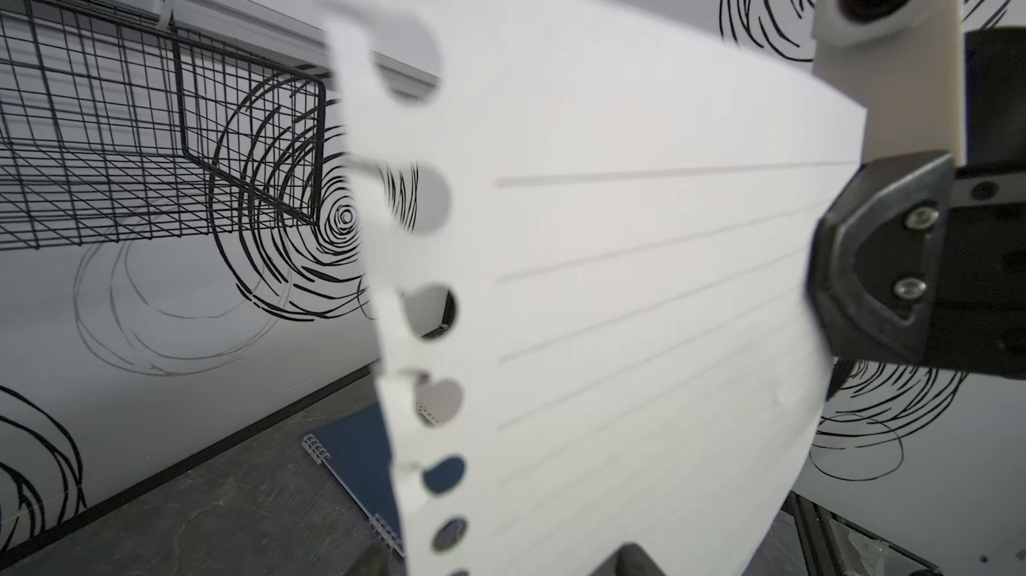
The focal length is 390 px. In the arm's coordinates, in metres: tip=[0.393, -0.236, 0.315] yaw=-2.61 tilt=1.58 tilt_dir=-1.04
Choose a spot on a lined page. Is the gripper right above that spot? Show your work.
Lined page: at (645, 162)
Where the gripper would land: (505, 555)
Offset right in the image ≈ 0.000 m
Offset up in the image ≈ -0.001 m
Image right, in the arm's axes = (cos(yaw), sin(yaw)) = (cos(-2.61), sin(-2.61)) = (-0.862, -0.507)
Image up, in the arm's axes = (-sin(yaw), cos(yaw)) = (0.507, -0.862)
Move = offset right * image right + offset up * image up = 0.000 * (-0.862, -0.507) + (-0.001) * (0.507, -0.862) = (-0.001, 0.001) m
New position = tip + move = (0.393, -0.236) + (-0.001, 0.001) = (0.392, -0.235) m
Length of the move = sqrt((-0.001)^2 + 0.001^2) = 0.001 m
Lined up (within 0.02 m)? 0.001 < 0.02, so yes
